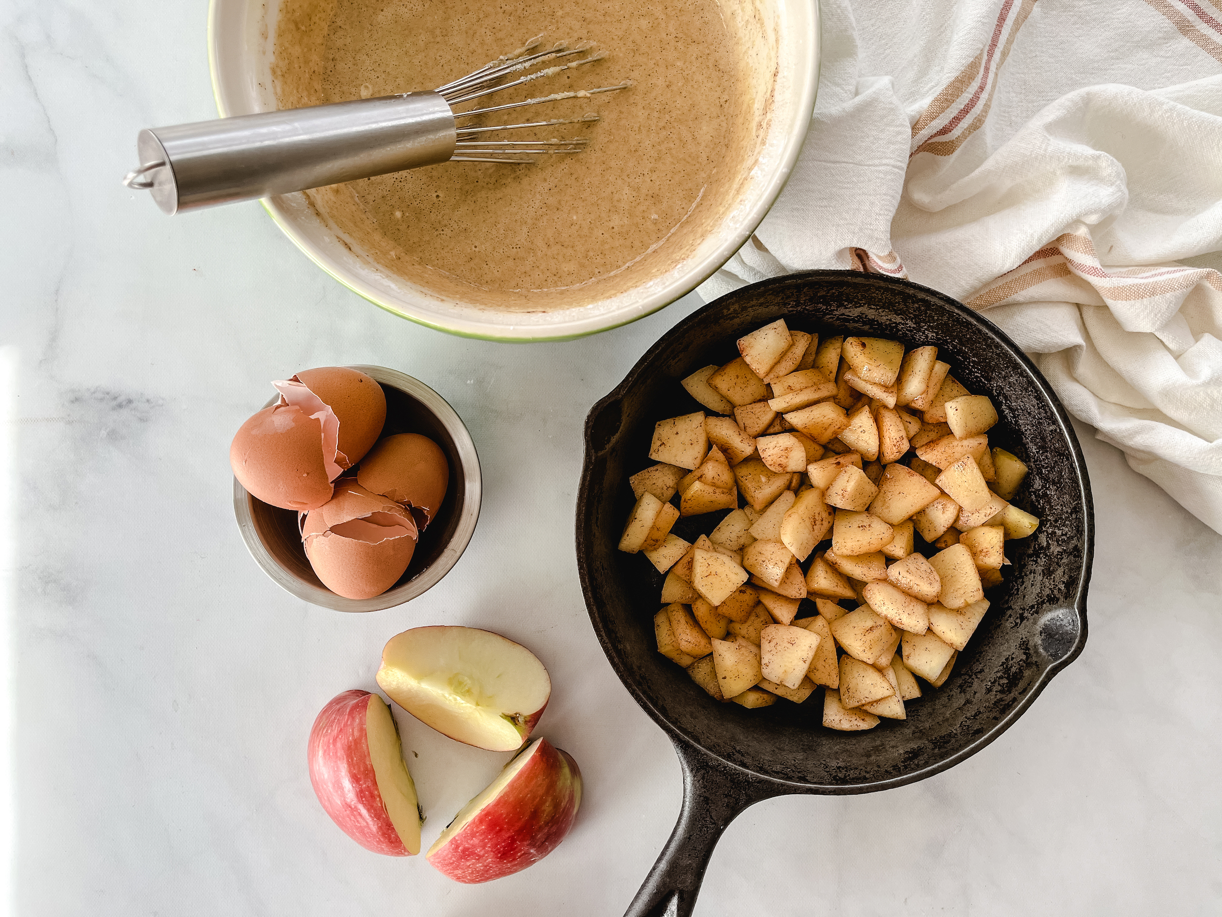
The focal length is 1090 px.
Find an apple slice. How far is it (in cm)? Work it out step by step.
Position in the image: (467, 683)
Endpoints: (383, 654), (543, 709)
Apparent size = sqrt((543 - 383)^2 + (709 - 654)^2) = 169 px
Actual size ≈ 7.4 cm
Distance = focal length * actual size / apparent size = 1090 * 7.4 / 169 = 47.7 cm
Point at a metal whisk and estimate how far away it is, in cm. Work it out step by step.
Position in the image: (355, 135)
Endpoints: (123, 182), (630, 83)
Apparent size = sqrt((630 - 123)^2 + (182 - 83)^2) = 517 px
Actual size ≈ 17.6 cm
Distance = focal length * actual size / apparent size = 1090 * 17.6 / 517 = 37.1 cm
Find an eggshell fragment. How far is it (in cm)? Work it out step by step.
Position in the image: (358, 542)
Endpoints: (331, 499), (389, 587)
Apparent size = sqrt((389 - 331)^2 + (587 - 499)^2) = 105 px
Actual size ≈ 4.2 cm
Distance = focal length * actual size / apparent size = 1090 * 4.2 / 105 = 43.6 cm
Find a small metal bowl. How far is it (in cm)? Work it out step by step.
Position in the image: (434, 539)
Endpoints: (275, 581), (468, 437)
Apparent size = sqrt((468 - 275)^2 + (581 - 437)^2) = 241 px
Actual size ≈ 10.3 cm
Distance = focal length * actual size / apparent size = 1090 * 10.3 / 241 = 46.6 cm
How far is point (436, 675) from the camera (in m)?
0.473
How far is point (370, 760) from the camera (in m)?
0.463
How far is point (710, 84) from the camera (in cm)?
45.8
